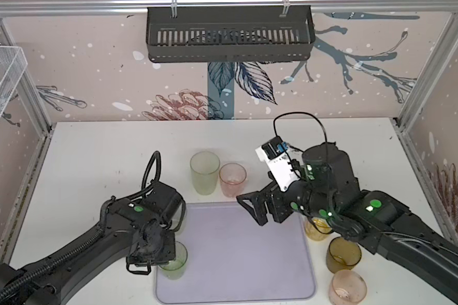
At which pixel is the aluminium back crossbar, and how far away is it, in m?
(153, 5), 0.945 m
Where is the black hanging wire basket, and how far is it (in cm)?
(174, 34), 95.2 cm
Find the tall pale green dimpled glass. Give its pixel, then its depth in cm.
(204, 165), 98.6 cm
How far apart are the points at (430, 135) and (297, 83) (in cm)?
42.3
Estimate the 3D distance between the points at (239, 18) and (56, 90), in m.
0.611
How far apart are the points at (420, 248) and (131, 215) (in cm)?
42.2
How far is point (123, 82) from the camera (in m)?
1.133
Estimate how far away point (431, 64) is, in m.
1.081
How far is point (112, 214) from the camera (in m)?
0.609
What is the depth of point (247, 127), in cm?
124.8
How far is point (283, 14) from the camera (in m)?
0.935
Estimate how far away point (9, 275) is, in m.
0.449
